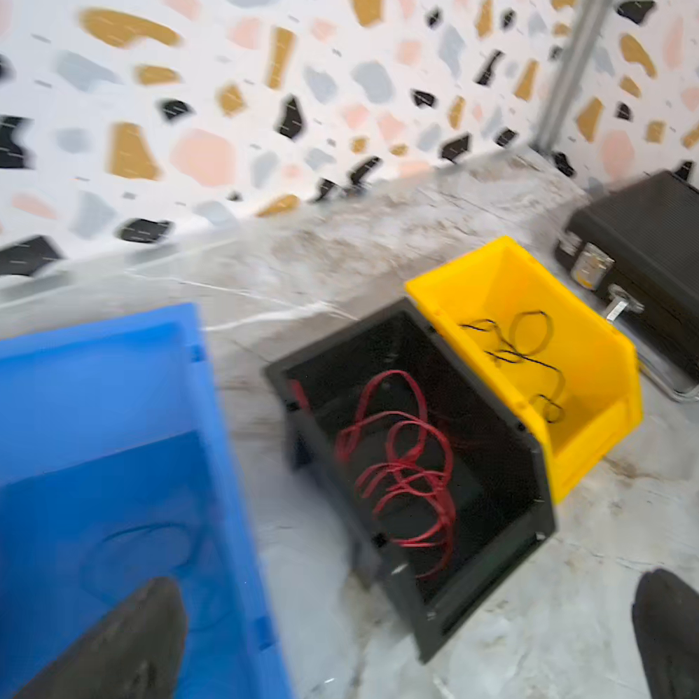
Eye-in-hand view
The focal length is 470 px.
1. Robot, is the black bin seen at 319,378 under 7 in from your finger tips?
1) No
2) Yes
1
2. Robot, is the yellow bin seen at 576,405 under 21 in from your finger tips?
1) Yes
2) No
1
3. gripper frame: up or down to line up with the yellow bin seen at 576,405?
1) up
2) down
2
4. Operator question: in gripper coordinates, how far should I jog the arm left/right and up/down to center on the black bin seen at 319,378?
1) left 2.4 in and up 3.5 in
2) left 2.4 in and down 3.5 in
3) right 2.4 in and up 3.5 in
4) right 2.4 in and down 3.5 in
2
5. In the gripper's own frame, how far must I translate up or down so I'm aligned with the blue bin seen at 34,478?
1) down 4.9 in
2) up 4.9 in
1
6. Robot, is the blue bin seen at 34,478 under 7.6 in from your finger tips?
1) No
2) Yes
1
